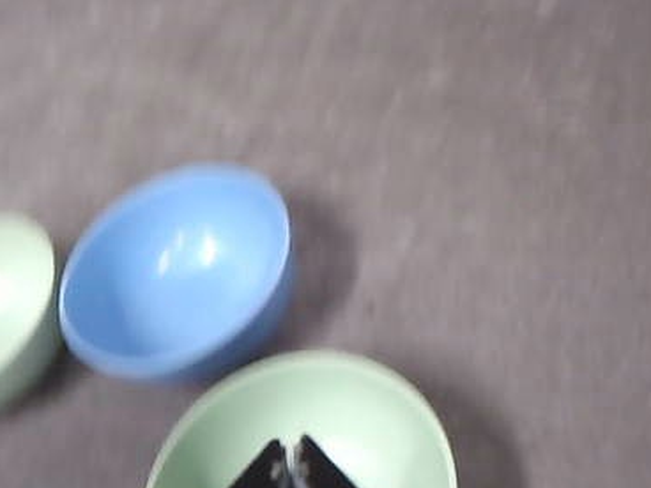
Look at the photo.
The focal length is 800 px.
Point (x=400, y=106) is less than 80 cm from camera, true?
Yes
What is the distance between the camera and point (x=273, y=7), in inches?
25.1 in
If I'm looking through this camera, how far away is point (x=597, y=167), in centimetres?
44.6 cm
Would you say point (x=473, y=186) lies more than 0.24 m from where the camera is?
Yes
